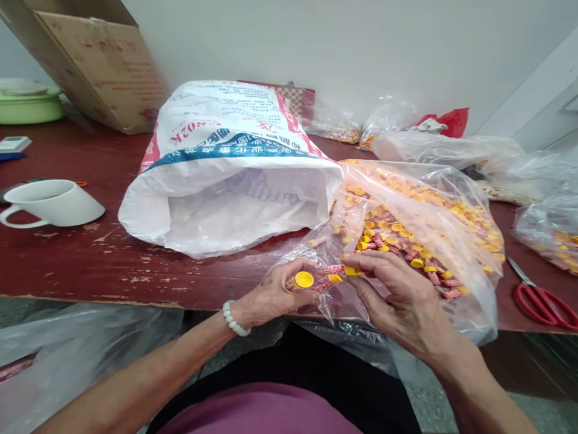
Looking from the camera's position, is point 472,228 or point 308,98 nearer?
point 472,228

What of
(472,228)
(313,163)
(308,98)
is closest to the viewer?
(313,163)

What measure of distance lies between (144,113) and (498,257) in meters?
1.324

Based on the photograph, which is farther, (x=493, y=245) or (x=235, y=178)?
(x=235, y=178)

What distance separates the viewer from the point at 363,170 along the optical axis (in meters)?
0.493

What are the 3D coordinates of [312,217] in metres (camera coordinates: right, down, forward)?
(0.065, 0.001, 0.504)

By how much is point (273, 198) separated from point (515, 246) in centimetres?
72.6

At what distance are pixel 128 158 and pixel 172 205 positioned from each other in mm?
418

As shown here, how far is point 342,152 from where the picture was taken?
1.016 m

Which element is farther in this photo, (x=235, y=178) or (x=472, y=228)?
(x=235, y=178)

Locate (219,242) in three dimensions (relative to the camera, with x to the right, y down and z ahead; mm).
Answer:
(-142, 69, 408)

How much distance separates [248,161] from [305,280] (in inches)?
11.19

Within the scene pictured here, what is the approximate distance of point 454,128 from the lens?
78.2cm

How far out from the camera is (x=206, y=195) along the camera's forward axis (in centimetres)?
51.1

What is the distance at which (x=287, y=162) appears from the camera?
36.4 centimetres

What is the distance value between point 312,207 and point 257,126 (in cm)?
31.2

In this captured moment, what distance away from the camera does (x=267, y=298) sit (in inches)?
8.98

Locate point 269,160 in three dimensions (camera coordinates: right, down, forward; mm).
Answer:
(-36, -142, 360)

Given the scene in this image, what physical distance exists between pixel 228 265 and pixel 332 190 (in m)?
0.310

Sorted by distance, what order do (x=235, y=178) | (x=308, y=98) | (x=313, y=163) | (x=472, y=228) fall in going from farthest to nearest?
(x=308, y=98) > (x=235, y=178) > (x=472, y=228) > (x=313, y=163)

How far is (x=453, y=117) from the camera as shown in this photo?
74.6cm

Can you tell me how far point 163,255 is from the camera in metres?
0.401

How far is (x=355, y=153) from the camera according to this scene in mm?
980
